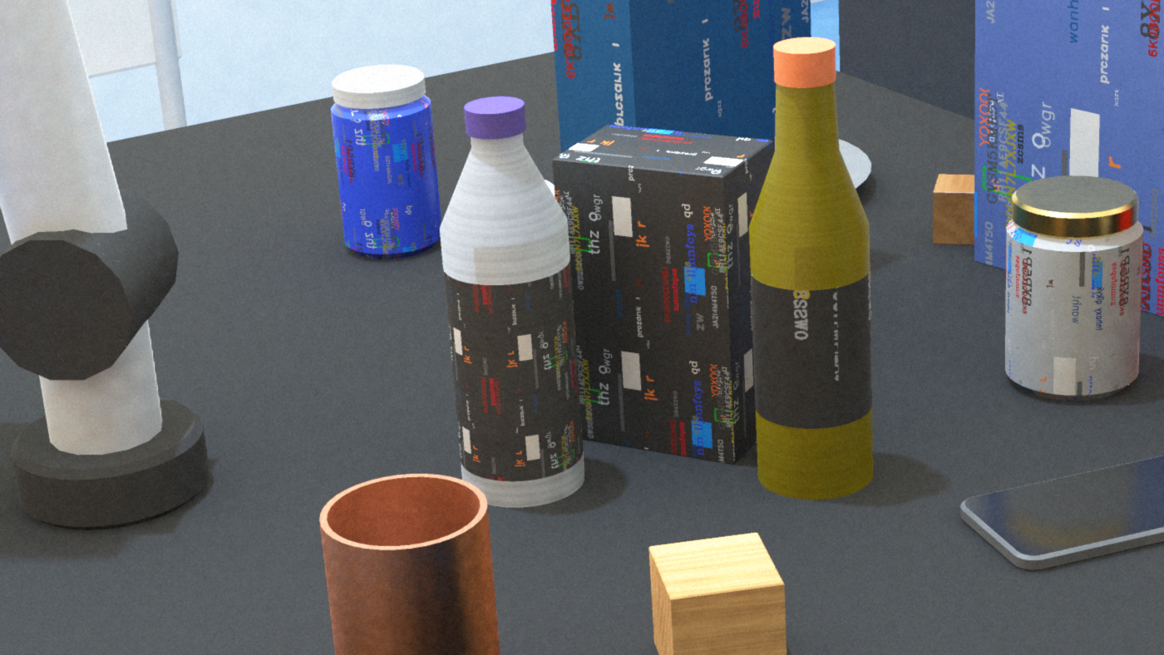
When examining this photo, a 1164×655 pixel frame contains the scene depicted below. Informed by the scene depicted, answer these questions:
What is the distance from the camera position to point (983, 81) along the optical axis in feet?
4.616

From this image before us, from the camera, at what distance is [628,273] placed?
1187mm

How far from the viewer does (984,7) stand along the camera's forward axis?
1389 millimetres

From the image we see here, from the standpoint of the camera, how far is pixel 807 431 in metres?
1.142

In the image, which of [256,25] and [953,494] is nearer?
[953,494]

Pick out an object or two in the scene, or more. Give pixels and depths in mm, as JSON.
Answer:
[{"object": "mug", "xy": [411, 579], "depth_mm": 916}]

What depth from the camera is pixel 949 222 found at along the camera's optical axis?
1483 mm

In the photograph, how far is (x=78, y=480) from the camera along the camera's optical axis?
1160mm

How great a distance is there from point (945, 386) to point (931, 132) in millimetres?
480

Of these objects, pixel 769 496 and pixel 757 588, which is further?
pixel 769 496

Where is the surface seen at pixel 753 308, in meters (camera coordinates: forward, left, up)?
(1.142, -0.087, 0.009)

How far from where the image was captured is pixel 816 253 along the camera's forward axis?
1.105 m

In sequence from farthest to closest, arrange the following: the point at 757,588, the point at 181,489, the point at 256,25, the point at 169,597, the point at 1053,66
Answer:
the point at 256,25 > the point at 1053,66 > the point at 181,489 > the point at 169,597 > the point at 757,588

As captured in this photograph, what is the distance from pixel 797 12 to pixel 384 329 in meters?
0.322

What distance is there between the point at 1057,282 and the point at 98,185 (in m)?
0.509

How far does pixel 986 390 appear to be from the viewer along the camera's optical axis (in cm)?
126.9

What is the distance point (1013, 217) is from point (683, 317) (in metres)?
0.201

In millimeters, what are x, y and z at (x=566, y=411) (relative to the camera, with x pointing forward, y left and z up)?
(1162, 8, -43)
